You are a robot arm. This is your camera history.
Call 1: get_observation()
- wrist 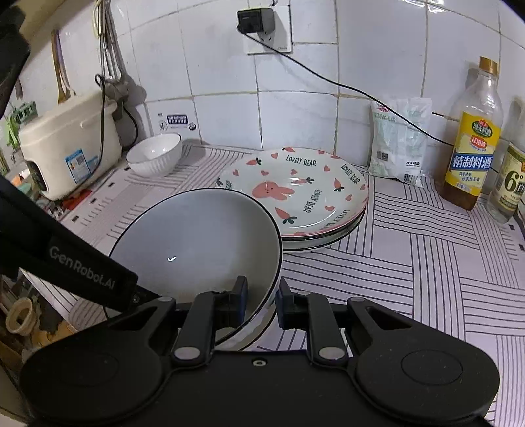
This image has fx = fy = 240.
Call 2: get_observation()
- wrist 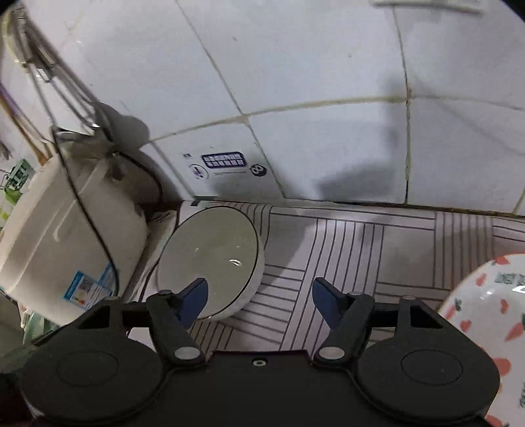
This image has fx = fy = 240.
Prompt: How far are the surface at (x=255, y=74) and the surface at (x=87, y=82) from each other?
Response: 0.235 metres

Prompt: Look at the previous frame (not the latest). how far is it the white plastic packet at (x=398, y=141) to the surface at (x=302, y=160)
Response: 0.164 metres

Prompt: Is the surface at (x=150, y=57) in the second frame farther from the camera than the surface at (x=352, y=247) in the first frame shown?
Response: No

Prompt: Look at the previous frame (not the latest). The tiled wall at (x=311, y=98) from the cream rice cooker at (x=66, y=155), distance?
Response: 0.507 metres

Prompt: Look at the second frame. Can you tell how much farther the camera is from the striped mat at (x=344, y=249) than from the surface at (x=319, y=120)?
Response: 0.033 metres

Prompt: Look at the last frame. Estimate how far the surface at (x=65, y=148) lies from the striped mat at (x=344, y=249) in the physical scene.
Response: 0.337 metres

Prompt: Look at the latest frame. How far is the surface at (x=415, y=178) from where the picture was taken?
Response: 0.206 metres

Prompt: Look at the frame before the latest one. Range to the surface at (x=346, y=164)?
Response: 0.330 metres

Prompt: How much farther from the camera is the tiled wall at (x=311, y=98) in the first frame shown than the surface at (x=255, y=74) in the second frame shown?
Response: 0.211 metres

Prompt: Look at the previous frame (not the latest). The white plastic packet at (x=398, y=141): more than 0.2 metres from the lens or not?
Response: Yes

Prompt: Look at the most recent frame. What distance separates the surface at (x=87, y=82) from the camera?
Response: 0.220 metres

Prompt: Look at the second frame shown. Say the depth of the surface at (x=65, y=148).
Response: 0.213 metres

